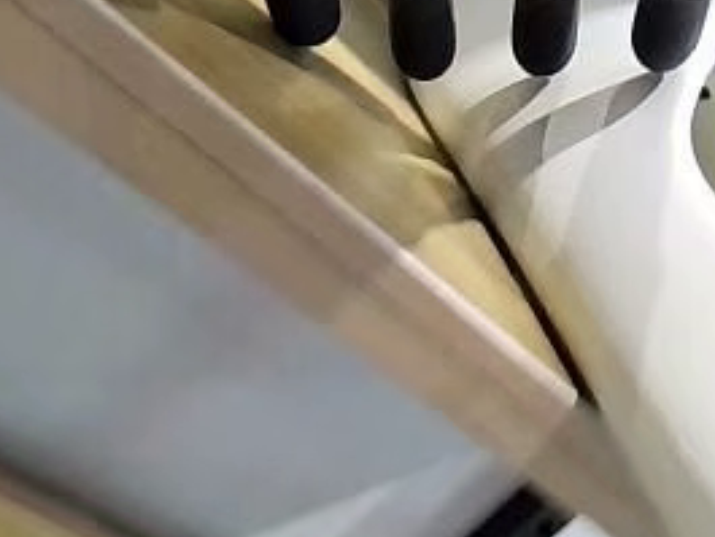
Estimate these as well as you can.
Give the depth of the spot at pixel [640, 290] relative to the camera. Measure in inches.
6.0
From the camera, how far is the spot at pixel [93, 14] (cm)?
12.4
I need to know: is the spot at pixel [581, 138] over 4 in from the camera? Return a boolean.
true
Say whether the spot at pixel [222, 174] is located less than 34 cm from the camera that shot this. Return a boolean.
true
